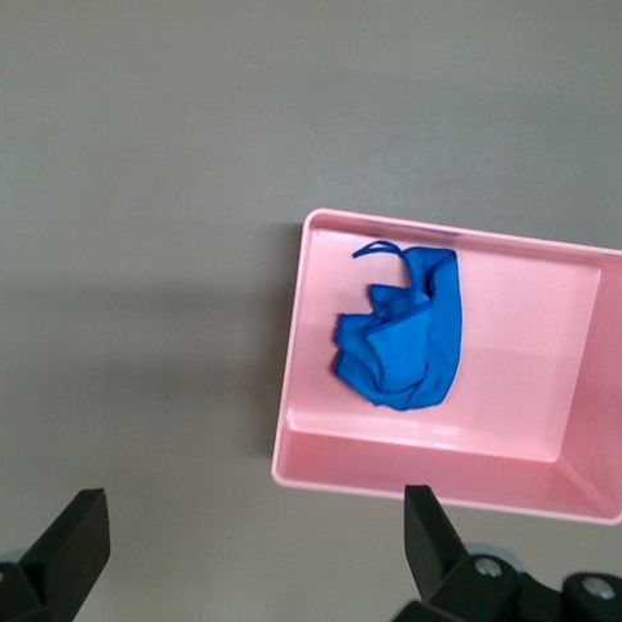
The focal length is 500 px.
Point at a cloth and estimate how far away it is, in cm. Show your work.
Location: (403, 331)
Opposite edges: (389, 407), (410, 248)
Size in pixels = sqrt((410 - 389)**2 + (407 - 248)**2) = 160 px
True size ~ 16.0 cm
Depth = focal length * true size / size in pixels = 500 * 16.0 / 160 = 50.0 cm
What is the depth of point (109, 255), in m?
0.51
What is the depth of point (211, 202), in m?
0.50
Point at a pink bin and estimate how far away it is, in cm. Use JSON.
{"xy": [455, 467], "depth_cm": 51.1}
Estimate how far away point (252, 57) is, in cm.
47.9
